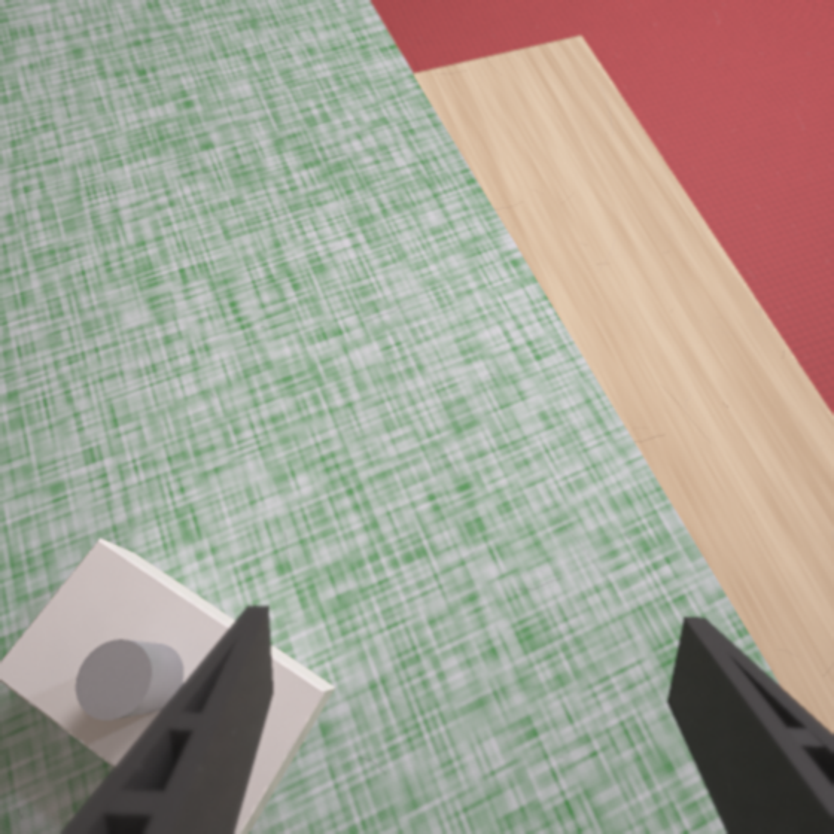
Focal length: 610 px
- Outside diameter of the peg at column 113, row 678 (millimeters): 13
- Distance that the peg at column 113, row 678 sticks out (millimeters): 18
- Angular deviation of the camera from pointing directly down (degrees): 23
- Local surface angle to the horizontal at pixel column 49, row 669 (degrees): 0
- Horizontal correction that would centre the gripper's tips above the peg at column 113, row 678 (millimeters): 62
